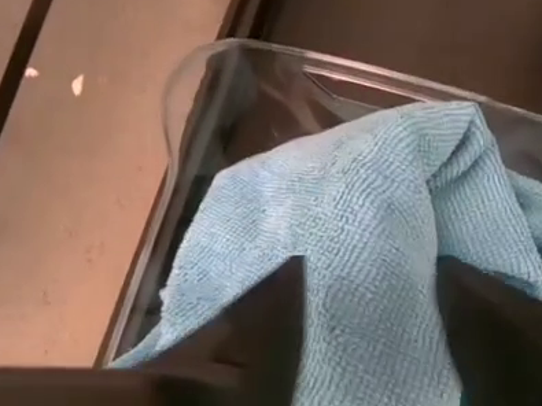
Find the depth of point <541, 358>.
0.06 m
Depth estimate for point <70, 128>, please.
1.35 m
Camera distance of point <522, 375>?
0.06 m
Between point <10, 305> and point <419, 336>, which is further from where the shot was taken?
point <10, 305>
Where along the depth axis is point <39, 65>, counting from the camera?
1.40 m
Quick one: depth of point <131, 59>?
1.30 m
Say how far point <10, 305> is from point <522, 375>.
1.52 m
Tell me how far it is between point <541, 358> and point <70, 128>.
1.44 m
